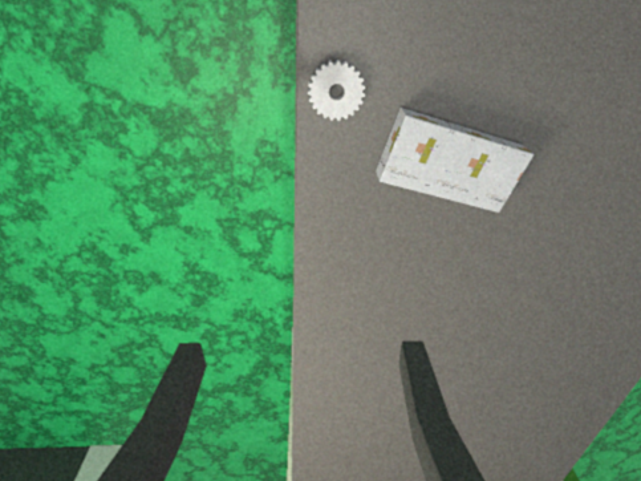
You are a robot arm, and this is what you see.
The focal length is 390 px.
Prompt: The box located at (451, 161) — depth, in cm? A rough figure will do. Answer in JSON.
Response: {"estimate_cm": 37}

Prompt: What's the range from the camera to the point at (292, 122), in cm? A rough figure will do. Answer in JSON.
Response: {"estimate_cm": 104}

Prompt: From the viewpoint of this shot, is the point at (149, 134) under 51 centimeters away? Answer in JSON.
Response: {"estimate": false}

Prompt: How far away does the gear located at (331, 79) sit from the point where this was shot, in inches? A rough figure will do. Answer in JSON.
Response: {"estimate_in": 14}

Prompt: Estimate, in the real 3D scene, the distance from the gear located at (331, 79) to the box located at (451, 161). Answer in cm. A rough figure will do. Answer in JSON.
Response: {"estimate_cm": 14}

